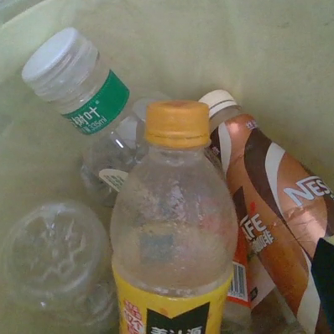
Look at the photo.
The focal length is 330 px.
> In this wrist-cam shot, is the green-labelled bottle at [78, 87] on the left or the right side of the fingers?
Left.
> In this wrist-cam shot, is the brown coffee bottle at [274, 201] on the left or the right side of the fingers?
Right.
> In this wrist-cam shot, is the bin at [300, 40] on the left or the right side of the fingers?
Right.
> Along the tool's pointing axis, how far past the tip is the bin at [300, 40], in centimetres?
11.6 centimetres.
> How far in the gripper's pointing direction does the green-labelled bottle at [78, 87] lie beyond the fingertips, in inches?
3.8 inches.
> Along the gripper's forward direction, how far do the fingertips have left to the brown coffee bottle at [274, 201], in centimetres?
8.4 centimetres.
